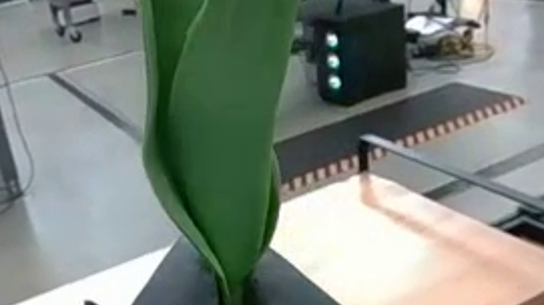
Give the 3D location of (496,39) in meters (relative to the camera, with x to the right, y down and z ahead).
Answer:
(1.387, -0.714, 4.362)

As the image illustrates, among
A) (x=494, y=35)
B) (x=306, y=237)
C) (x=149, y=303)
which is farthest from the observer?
(x=494, y=35)

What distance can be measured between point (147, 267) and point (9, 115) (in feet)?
13.353

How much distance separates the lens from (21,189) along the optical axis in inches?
119.16

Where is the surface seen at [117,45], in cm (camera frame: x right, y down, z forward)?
(-135.1, -93.4, 553.3)

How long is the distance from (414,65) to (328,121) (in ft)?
3.095

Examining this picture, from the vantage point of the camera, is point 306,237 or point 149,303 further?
point 306,237

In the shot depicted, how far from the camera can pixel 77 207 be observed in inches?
111.34

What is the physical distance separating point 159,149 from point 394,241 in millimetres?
392

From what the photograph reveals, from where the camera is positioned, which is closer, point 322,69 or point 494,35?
point 322,69

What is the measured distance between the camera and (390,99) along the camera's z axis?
3.566 meters

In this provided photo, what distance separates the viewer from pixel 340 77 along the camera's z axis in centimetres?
348.3

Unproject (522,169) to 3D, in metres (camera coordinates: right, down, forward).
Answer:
(0.946, 0.067, 2.671)

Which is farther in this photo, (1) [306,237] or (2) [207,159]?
(1) [306,237]

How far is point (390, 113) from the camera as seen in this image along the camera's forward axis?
131.87 inches

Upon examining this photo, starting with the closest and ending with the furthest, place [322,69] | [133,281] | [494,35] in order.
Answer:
[133,281] < [322,69] < [494,35]

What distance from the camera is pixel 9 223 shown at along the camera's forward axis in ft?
8.979

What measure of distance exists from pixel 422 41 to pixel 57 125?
2.247 m

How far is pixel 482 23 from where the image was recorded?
4309 mm

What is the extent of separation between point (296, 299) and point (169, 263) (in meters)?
0.020

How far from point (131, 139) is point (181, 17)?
350.6 cm

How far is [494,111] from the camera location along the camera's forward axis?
3.241 m

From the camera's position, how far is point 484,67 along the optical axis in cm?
384.6
